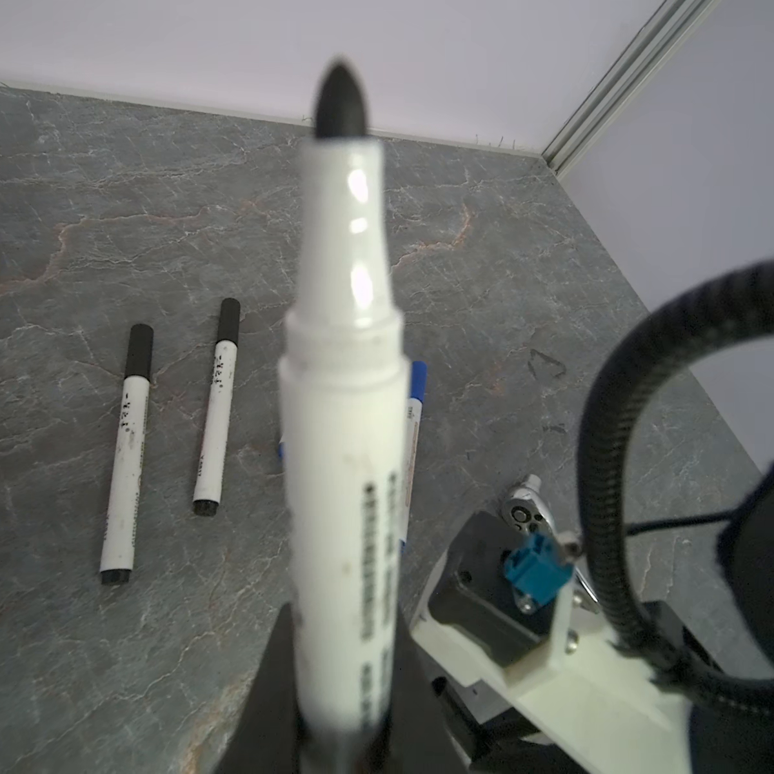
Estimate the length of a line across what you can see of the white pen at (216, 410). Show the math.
Real size ≈ 13.6 cm
Edge pixels: (204, 515), (230, 298)
Size in pixels = √((230 − 204)² + (515 − 298)²) = 219 px
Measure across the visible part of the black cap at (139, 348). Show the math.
Real size ≈ 3.1 cm
Edge pixels: (137, 375), (141, 324)
Size in pixels = √((141 − 137)² + (375 − 324)²) = 51 px
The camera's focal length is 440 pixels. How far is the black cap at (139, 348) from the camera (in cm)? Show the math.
Distance from the camera = focal length × real size / size in pixels = 440 × 3.1 / 51 = 26.7 cm
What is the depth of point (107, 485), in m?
0.231
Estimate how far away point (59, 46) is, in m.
0.348
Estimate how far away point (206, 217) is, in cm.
34.1
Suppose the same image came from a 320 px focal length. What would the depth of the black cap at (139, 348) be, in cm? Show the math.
Distance from the camera = focal length × real size / size in pixels = 320 × 3.1 / 51 = 19.5 cm
